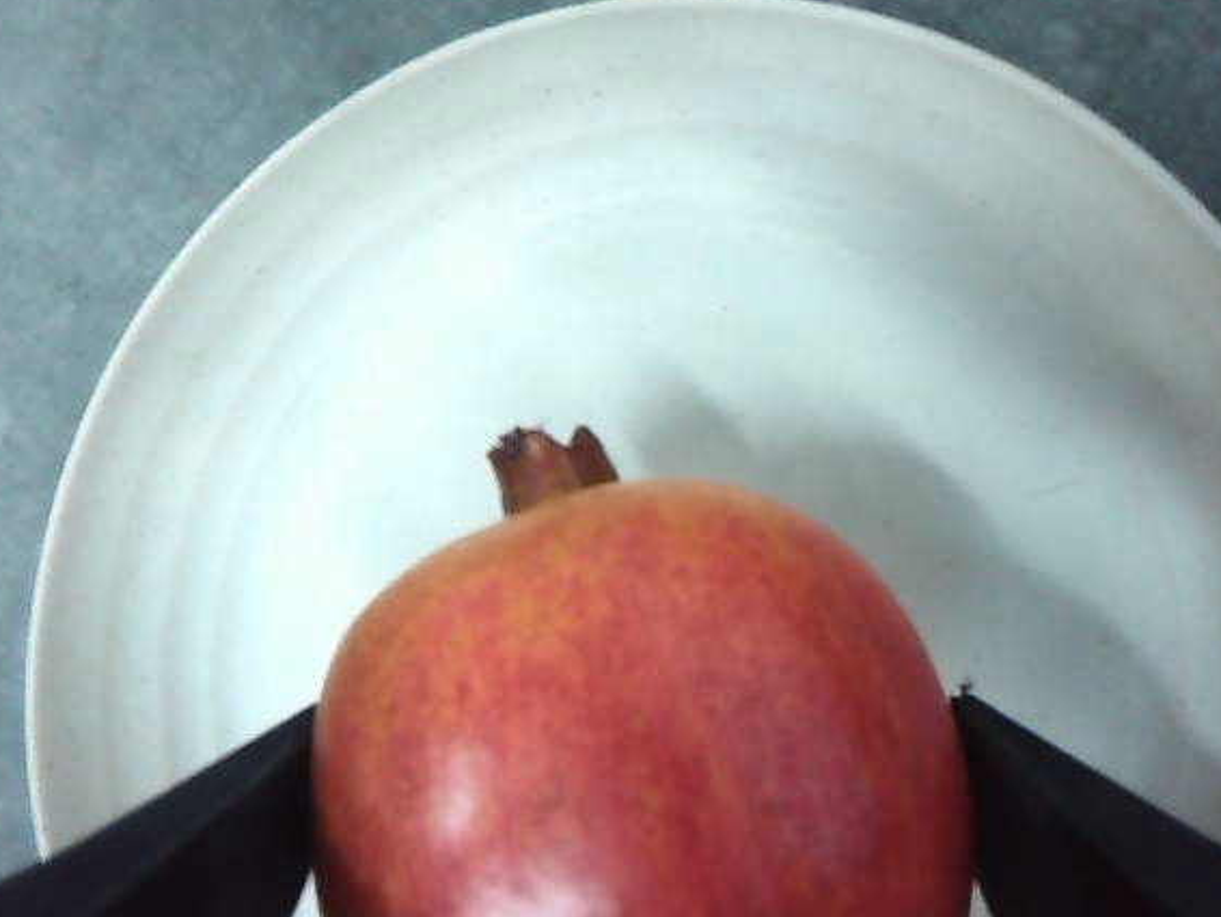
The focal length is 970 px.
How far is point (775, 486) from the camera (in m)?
0.161
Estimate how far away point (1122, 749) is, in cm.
14.1
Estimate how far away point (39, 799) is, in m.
0.167
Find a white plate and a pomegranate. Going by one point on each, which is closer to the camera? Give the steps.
White plate: pixel (827, 264), depth ≈ 16.0 cm
Pomegranate: pixel (639, 762), depth ≈ 8.5 cm
Compare the depths: 8.5 < 16.0
Closer to the camera: pomegranate
